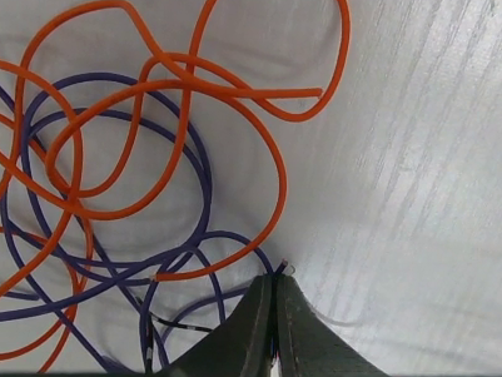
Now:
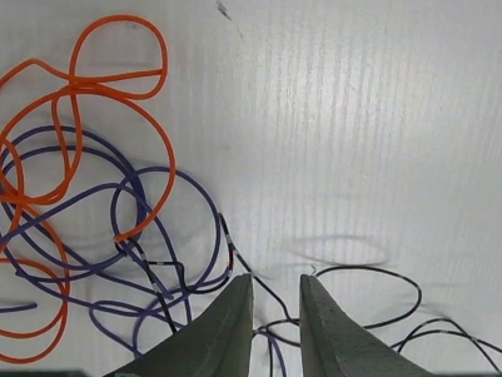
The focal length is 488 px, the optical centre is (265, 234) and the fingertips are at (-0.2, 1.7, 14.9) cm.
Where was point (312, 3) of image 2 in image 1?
out of view
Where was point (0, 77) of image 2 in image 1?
[68, 8]
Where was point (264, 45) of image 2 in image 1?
out of view
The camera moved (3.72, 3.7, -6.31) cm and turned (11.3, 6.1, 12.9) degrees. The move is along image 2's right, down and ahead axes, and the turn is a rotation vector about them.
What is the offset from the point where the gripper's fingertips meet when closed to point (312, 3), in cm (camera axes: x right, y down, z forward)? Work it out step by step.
In image 1: out of view, so can't triangulate
Estimated depth ~ 18.0 cm
Right of the camera ~ 1.8 cm
Down from the camera ~ -8.7 cm
Offset = (right, down, depth) - fingertips = (1.8, -8.7, 18.0) - (-0.2, 1.7, 14.9) = (2.0, -10.4, 3.1) cm
Between the fingers? no
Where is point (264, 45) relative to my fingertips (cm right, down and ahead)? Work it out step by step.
In image 1: out of view, so can't triangulate
Estimated depth ~ 18.3 cm
Right of the camera = (x - centre x) * depth / focal length = (264 - 265) * 18.3 / 488 = 0.0 cm
Down from the camera = (y - centre y) * depth / focal length = (45 - 234) * 18.3 / 488 = -7.1 cm
Offset = (right, down, depth) - fingertips = (0.0, -7.1, 18.3) - (-0.2, 1.7, 14.9) = (0.2, -8.8, 3.4) cm
Between the fingers? no
